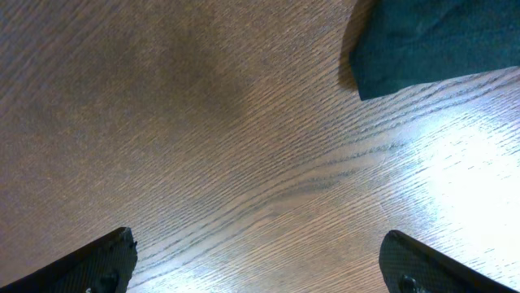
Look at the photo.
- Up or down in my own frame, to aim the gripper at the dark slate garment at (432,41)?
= up
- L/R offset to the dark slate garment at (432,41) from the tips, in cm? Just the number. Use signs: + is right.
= +9.4
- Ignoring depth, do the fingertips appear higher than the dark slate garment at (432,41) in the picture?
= no
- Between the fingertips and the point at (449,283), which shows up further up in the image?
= the fingertips
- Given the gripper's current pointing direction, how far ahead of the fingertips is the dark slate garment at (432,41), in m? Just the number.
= 0.081
